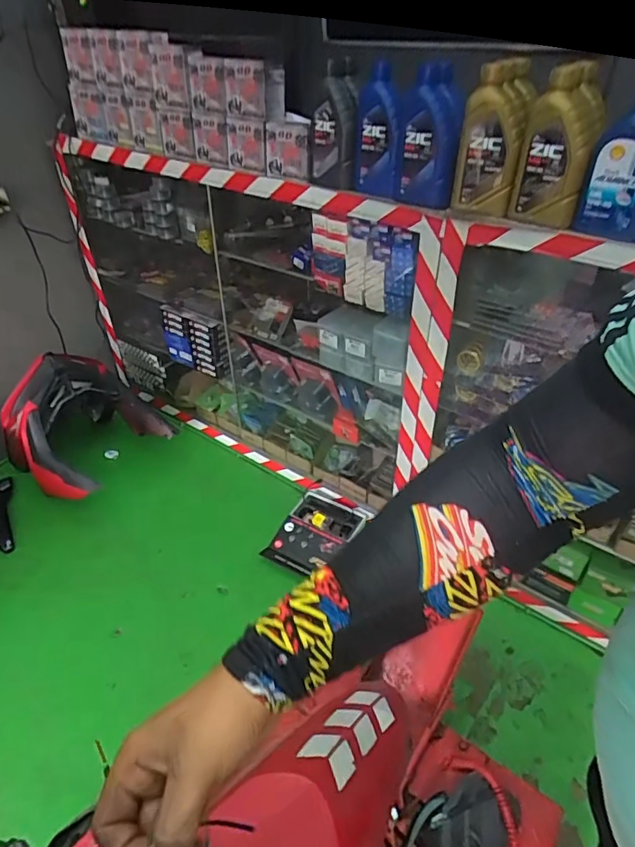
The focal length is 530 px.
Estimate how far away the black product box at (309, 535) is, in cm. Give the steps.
Opposite edges: (346, 497), (291, 569)
Actual span ≈ 28.4 cm
Span in the image = sqrt((346 - 291)^2 + (569 - 497)^2) = 91 px
Depth = focal length * actual span / span in the image = 530 * 28.4 / 91 = 165.4 cm
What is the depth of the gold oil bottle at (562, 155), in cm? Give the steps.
Opposite edges: (580, 60), (543, 226)
Actual span ≈ 29.5 cm
Span in the image = sqrt((580 - 543)^2 + (226 - 60)^2) = 170 px
Depth = focal length * actual span / span in the image = 530 * 29.5 / 170 = 92.0 cm
